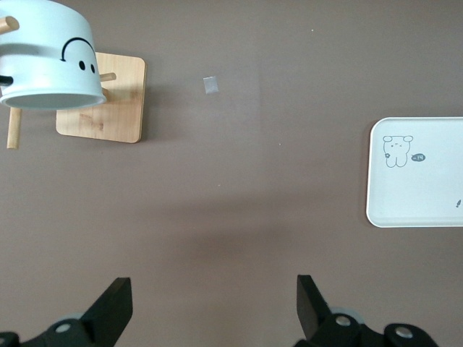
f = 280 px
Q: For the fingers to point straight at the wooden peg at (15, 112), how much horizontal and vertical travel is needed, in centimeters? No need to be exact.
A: 23 centimeters to the left and 12 centimeters up, then it's aligned.
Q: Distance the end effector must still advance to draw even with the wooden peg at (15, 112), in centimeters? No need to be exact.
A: Around 16 centimeters to go.
